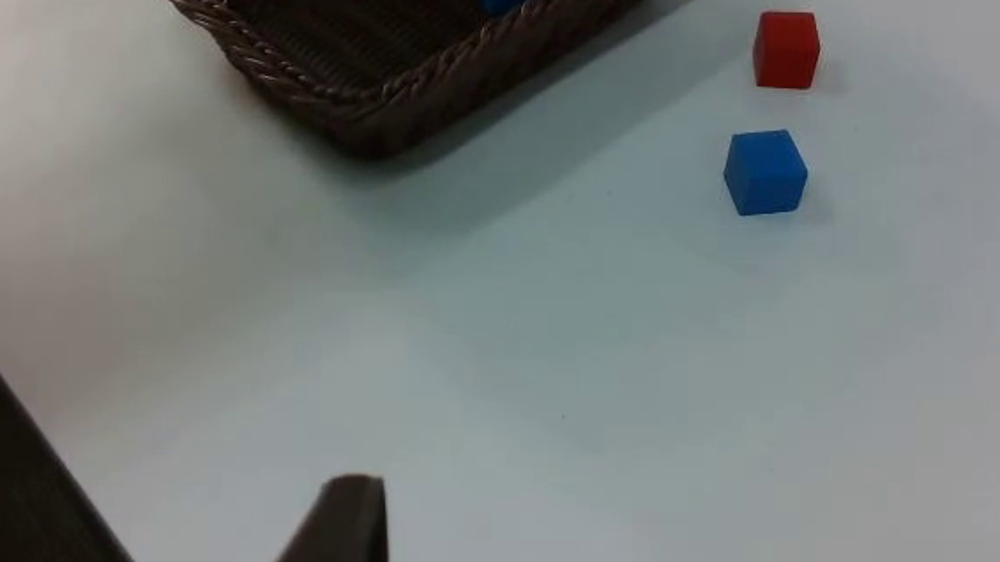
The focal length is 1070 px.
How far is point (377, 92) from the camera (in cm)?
49.0
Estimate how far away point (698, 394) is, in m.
0.460
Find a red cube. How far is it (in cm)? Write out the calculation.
Pixel: (785, 50)
Edges: (787, 13), (787, 87)
Span in pixels = 87 − 13 = 74 px
Real span ≈ 3.9 cm
Distance = focal length × real span / span in pixels = 1070 × 3.9 / 74 = 56.4 cm
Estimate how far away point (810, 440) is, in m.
0.445
